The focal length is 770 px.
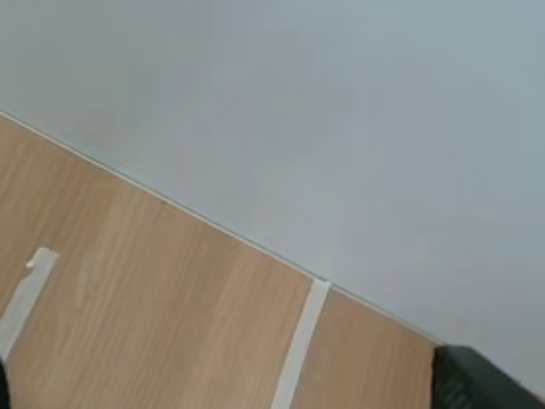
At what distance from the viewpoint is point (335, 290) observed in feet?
1.658

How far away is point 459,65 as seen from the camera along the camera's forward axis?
26.9 cm

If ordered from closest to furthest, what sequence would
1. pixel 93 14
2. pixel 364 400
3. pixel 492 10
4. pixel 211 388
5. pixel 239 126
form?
pixel 492 10
pixel 93 14
pixel 239 126
pixel 211 388
pixel 364 400

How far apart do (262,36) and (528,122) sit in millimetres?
107

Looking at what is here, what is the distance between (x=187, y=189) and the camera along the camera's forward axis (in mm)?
446

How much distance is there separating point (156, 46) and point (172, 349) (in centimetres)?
19.6

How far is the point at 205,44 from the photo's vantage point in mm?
312

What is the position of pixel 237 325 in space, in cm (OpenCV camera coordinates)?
(-2.1, 7.3, 47.0)

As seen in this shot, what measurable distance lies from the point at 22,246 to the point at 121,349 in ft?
0.259

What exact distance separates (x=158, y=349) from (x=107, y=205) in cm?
8.9

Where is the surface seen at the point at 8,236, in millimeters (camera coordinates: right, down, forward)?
(-145, 17, 427)

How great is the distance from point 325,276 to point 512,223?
0.538ft

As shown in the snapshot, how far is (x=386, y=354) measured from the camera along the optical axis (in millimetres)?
510

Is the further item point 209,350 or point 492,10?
point 209,350

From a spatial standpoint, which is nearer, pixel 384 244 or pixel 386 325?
pixel 384 244

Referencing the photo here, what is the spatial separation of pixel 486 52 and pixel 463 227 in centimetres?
13.6

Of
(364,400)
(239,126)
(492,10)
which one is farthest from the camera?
(364,400)

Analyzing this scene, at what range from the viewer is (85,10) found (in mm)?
320

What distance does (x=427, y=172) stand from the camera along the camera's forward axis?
34.1 centimetres

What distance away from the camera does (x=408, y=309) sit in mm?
499

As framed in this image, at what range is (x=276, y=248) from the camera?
481 mm

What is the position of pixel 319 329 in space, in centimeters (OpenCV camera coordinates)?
(3.1, 8.0, 49.4)

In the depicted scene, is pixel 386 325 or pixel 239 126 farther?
pixel 386 325
